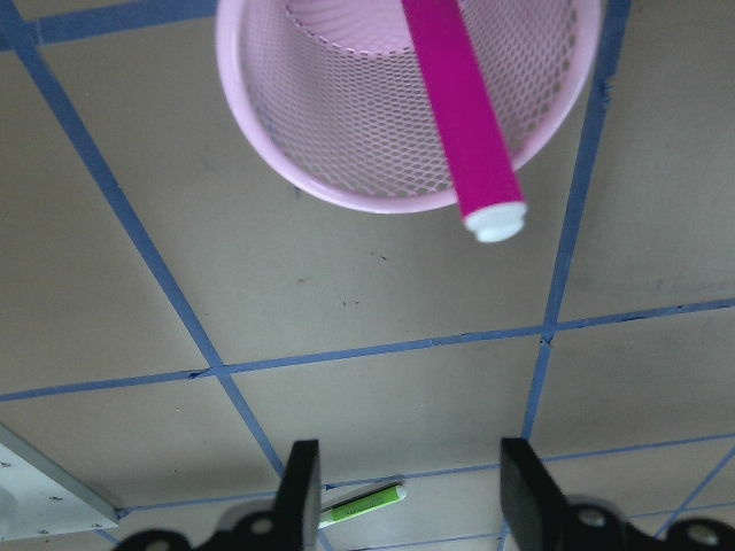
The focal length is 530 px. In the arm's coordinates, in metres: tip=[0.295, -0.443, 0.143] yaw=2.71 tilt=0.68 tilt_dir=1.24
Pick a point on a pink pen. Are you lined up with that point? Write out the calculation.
Pink pen: at (484, 177)
Going straight down, the gripper lands at: (366, 173)
Offset right in the image ≈ 0.015 m
Offset up in the image ≈ 0.089 m
Image right, in the arm's axes = (cos(yaw), sin(yaw)) = (cos(2.71), sin(2.71)) = (-0.908, 0.418)
Image up, in the arm's axes = (-sin(yaw), cos(yaw)) = (-0.418, -0.908)
Move = offset right × image right + offset up × image up = 0.015 × (-0.908, 0.418) + 0.089 × (-0.418, -0.908) = (-0.051, -0.075) m
New position = tip + move = (0.295, -0.443) + (-0.051, -0.075) = (0.244, -0.518) m
Length of the move = √((-0.051)² + (-0.075)²) = 0.091 m
Lined up (within 0.02 m)? 0.091 ≥ 0.02, so no
